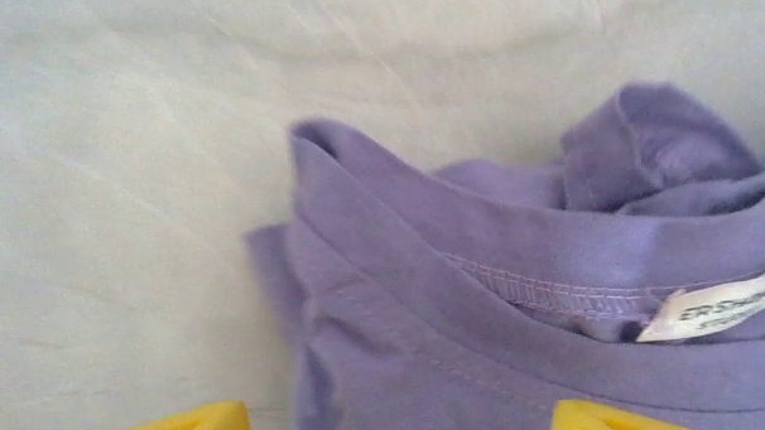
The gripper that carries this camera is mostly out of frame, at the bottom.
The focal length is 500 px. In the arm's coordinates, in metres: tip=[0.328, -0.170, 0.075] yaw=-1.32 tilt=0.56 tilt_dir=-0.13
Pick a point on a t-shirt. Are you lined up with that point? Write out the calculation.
T-shirt: pixel (505, 351)
Going straight down, the gripper lands at: (363, 379)
Offset right in the picture ~ 0.038 m
Offset up in the picture ~ 0.007 m
Picture right, in the arm's axes = (cos(yaw), sin(yaw)) = (cos(-1.32), sin(-1.32)) = (0.248, -0.969)
Picture up, in the arm's axes = (-sin(yaw), cos(yaw)) = (0.969, 0.248)
Move = offset right * picture right + offset up * picture up = 0.038 * (0.248, -0.969) + 0.007 * (0.969, 0.248) = (0.016, -0.035) m
New position = tip + move = (0.328, -0.170) + (0.016, -0.035) = (0.344, -0.205) m
Distance to move = sqrt(0.016**2 + (-0.035)**2) = 0.038 m
Lined up (within 0.02 m)? 0.038 >= 0.02, so no
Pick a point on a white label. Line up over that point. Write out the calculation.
White label: pixel (718, 308)
Going straight down, the gripper lands at: (363, 379)
Offset right in the picture ~ 0.093 m
Offset up in the picture ~ 0.019 m
Picture right, in the arm's axes = (cos(yaw), sin(yaw)) = (cos(-1.32), sin(-1.32)) = (0.248, -0.969)
Picture up, in the arm's axes = (-sin(yaw), cos(yaw)) = (0.969, 0.248)
Move = offset right * picture right + offset up * picture up = 0.093 * (0.248, -0.969) + 0.019 * (0.969, 0.248) = (0.041, -0.085) m
New position = tip + move = (0.328, -0.170) + (0.041, -0.085) = (0.369, -0.255) m
Distance to move = sqrt(0.041**2 + (-0.085)**2) = 0.094 m
Lined up already (within 0.02 m)? 0.094 >= 0.02, so no
